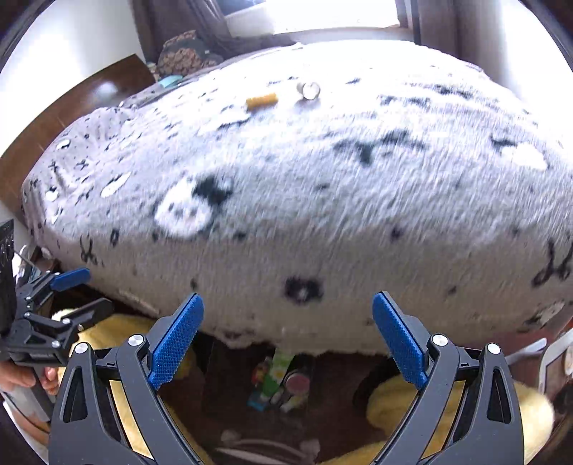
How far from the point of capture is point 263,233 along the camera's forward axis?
0.159 m

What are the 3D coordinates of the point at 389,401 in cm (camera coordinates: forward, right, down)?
(25.5, 17.0, 27.4)

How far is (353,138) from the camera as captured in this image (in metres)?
0.187

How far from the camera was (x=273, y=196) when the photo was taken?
0.551 ft

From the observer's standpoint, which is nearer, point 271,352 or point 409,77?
point 409,77

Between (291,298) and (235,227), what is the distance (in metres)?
0.069

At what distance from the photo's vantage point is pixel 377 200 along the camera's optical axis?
0.141 meters

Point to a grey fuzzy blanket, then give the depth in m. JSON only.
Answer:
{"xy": [323, 196], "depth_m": 0.156}

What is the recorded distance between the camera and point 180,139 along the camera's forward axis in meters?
0.319

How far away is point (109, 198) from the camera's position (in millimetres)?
279

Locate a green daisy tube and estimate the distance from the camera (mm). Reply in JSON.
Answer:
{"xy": [277, 371], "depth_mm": 454}

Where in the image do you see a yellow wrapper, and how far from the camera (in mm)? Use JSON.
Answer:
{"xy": [261, 101], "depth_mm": 313}

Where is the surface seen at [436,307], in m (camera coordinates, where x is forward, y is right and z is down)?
(0.129, 0.112, 0.053)

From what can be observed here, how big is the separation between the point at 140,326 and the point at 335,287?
44.9 cm

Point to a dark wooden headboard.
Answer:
(90,99)

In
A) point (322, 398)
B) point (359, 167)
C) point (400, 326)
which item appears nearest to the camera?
point (400, 326)

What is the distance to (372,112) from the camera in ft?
0.710

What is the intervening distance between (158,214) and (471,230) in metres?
0.275

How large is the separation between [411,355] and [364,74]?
1.536ft

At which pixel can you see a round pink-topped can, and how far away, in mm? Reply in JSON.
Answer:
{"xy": [297, 384], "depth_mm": 431}

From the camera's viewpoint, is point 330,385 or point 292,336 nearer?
point 292,336

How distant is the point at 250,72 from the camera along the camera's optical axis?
56.7cm

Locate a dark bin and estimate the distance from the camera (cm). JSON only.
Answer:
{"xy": [222, 375], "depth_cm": 47.5}
